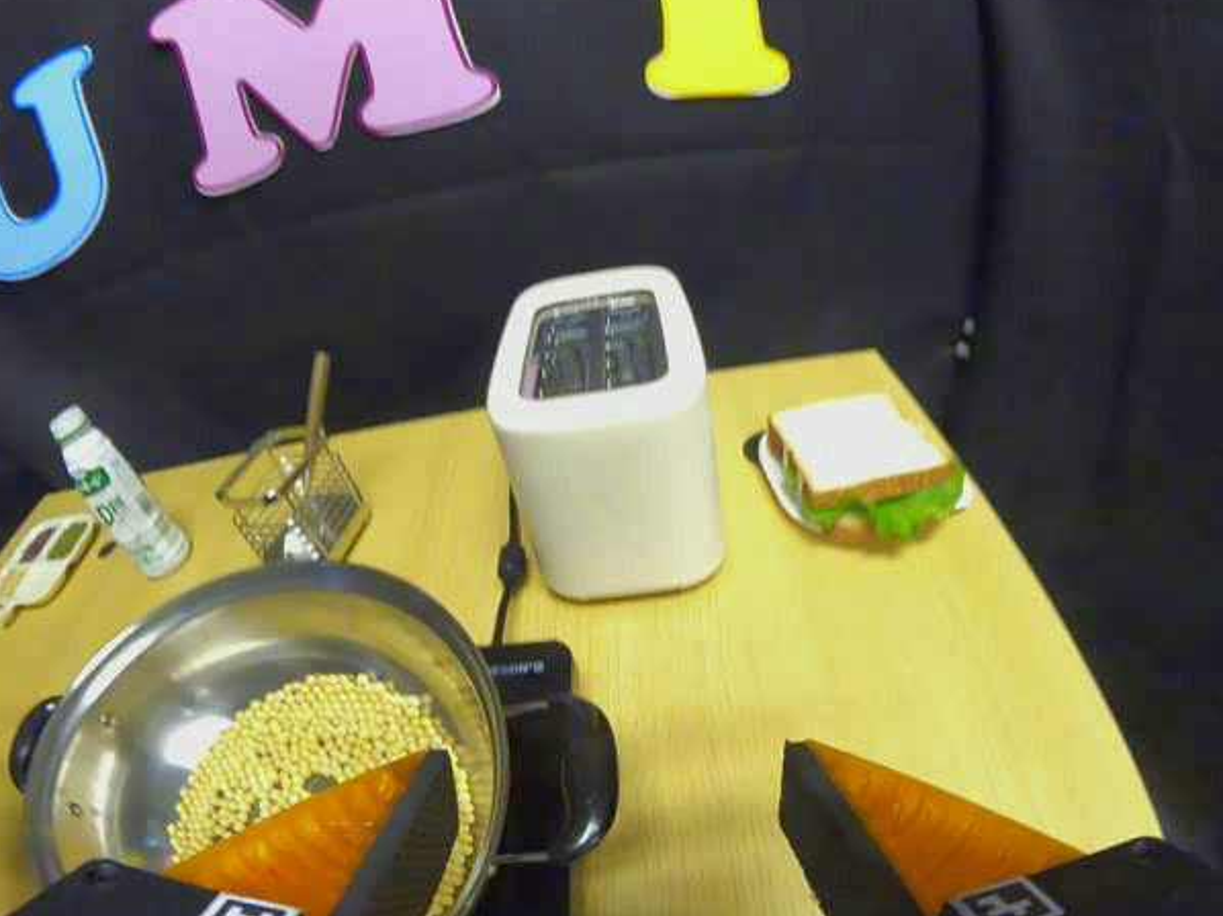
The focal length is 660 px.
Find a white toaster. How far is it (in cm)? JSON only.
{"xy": [606, 430], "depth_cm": 33.8}
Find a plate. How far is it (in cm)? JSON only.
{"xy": [778, 483], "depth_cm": 47.3}
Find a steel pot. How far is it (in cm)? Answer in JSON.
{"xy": [197, 706], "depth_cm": 30.5}
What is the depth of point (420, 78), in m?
0.583
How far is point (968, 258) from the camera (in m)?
0.770
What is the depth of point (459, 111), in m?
0.614
